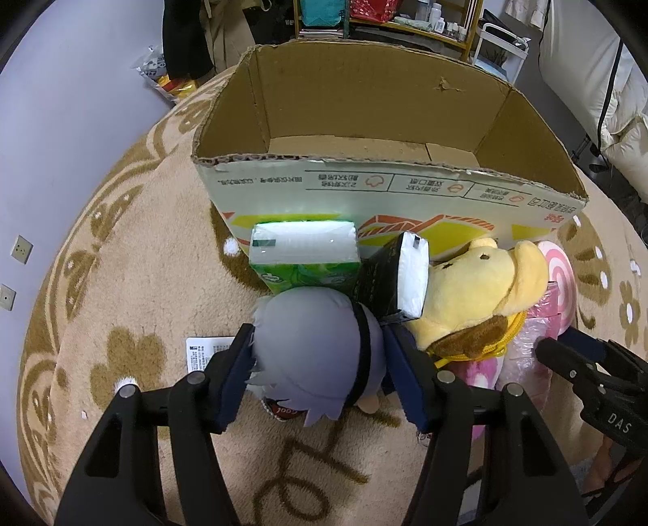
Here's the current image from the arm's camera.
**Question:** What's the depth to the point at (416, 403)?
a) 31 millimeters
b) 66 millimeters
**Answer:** b

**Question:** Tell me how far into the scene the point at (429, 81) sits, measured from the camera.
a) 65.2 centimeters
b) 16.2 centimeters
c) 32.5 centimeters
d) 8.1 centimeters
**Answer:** b

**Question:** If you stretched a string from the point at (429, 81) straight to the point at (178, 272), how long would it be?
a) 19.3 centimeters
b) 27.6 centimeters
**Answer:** b

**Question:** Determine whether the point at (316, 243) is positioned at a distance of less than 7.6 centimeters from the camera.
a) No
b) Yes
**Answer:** a

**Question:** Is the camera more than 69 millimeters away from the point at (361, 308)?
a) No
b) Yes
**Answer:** b

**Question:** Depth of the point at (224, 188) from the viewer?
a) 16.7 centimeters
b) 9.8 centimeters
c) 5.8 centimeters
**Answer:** b

